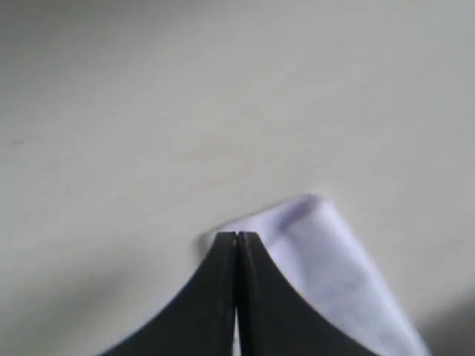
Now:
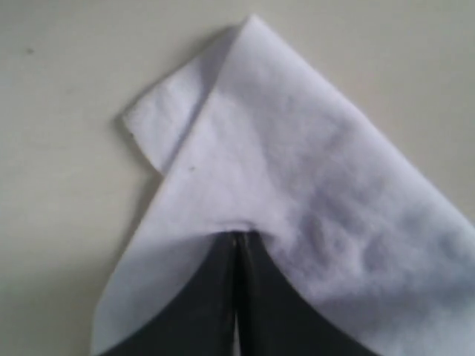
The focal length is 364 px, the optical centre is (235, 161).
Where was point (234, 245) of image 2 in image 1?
on the gripper
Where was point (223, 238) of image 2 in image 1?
on the gripper
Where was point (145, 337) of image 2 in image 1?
on the gripper
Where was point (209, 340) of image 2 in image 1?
on the gripper
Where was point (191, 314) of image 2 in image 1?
on the gripper
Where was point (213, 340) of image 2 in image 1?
on the gripper
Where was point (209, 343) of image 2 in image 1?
on the gripper
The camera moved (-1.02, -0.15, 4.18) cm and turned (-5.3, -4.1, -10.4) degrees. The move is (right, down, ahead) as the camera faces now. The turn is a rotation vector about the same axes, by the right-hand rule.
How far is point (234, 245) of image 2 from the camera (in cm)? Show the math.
Match in image 1: it moves with the camera, so can't triangulate
Depth by eye ~ 10.4 cm
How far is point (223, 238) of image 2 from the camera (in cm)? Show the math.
Match in image 1: it moves with the camera, so can't triangulate
Depth by eye ~ 10.8 cm
